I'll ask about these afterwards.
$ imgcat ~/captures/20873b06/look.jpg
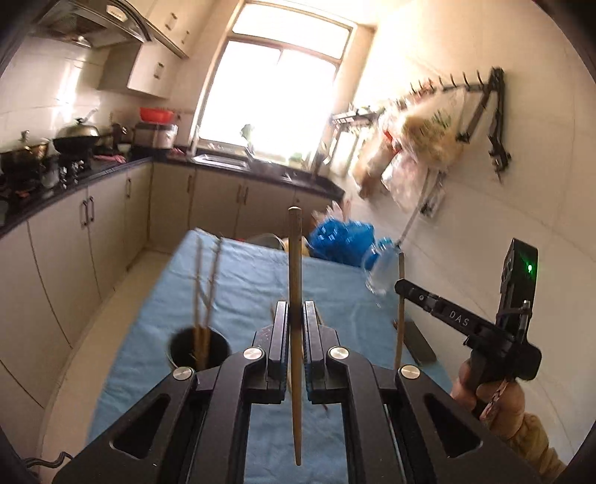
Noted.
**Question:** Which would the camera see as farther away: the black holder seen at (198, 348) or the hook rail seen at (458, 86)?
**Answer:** The hook rail.

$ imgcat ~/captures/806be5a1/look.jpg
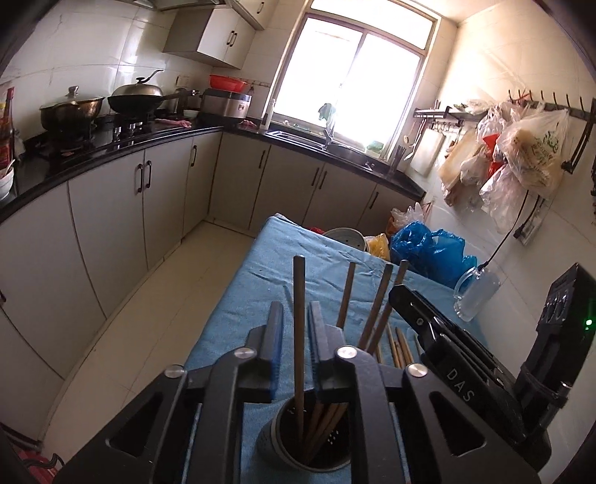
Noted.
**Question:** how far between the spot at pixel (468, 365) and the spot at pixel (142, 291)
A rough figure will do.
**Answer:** Roughly 1354 millimeters.

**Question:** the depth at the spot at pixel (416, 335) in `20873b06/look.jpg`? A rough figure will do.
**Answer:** Roughly 545 millimeters.

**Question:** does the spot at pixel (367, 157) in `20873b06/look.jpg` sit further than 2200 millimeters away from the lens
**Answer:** Nope.

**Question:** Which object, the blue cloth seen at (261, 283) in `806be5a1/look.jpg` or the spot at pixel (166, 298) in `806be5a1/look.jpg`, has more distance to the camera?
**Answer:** The spot at pixel (166, 298) in `806be5a1/look.jpg`.

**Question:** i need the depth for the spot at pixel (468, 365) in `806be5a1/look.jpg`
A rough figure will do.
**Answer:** Roughly 73 millimeters.

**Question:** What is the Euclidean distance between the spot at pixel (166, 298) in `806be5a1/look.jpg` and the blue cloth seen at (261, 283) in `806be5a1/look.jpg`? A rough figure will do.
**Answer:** Roughly 949 millimeters.

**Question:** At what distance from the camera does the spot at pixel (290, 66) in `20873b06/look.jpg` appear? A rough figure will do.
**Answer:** Roughly 1683 millimeters.

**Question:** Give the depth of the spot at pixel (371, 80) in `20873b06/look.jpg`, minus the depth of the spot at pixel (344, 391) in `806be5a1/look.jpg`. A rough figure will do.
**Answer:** 1378 millimeters.

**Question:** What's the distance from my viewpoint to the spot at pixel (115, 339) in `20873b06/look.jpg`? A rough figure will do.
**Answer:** Roughly 869 millimeters.

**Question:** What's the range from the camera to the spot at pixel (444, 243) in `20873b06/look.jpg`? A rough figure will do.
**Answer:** Roughly 689 millimeters.

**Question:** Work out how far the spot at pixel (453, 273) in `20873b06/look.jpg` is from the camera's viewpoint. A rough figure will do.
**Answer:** Roughly 627 millimeters.

